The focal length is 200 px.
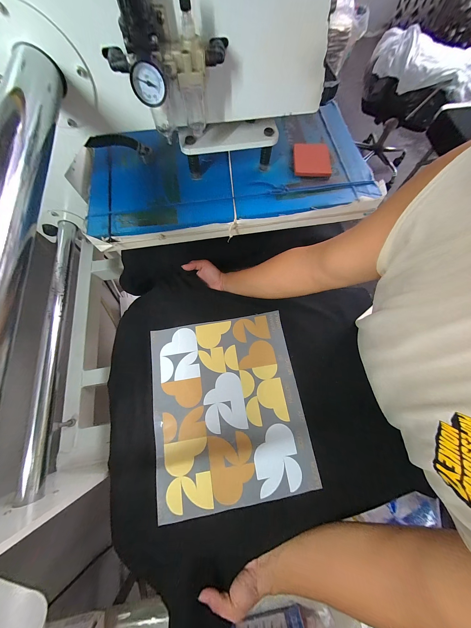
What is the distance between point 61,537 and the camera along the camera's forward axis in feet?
1.583

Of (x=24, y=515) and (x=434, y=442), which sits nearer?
(x=434, y=442)

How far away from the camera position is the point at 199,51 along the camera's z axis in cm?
25.4

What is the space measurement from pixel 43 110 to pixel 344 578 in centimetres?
79.7

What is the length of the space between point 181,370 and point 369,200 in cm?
52.2

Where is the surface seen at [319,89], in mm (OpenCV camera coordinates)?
(138, -372, 336)

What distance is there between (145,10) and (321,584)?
75.7cm

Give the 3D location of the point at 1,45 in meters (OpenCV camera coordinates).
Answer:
(-0.287, -0.330, 0.250)

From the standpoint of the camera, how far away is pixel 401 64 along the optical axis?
4.064ft

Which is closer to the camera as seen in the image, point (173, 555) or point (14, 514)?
point (14, 514)

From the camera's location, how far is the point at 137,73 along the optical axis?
23.5 centimetres

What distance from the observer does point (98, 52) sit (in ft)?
0.871

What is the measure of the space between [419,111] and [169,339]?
82.41 inches

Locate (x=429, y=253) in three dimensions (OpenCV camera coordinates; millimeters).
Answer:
(191, -60, 200)

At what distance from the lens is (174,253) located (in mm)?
544

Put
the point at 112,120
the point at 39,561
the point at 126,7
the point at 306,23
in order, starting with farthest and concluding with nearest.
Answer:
the point at 39,561 > the point at 112,120 > the point at 306,23 > the point at 126,7

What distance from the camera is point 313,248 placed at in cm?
36.4

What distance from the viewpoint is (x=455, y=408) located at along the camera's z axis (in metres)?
0.205

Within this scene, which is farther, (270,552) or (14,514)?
(270,552)

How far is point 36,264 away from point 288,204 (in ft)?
2.180

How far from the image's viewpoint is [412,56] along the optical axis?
1.173 meters

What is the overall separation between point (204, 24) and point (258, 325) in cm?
45.0

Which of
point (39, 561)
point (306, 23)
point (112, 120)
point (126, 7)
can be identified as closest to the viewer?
point (126, 7)
